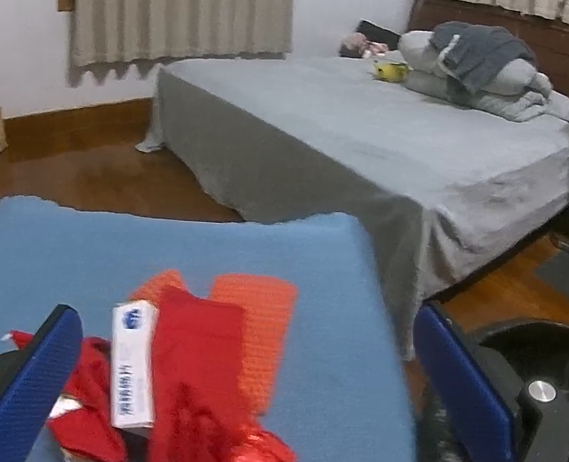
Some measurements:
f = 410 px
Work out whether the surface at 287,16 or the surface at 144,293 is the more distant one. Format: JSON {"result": "surface at 287,16"}
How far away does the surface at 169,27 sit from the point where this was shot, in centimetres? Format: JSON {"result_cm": 227}
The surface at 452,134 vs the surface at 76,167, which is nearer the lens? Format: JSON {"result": "surface at 452,134"}
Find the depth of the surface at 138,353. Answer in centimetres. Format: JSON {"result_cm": 28}
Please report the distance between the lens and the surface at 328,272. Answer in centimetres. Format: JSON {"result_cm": 54}
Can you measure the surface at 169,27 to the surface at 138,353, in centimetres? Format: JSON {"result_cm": 249}
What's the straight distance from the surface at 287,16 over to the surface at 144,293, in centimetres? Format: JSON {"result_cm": 283}
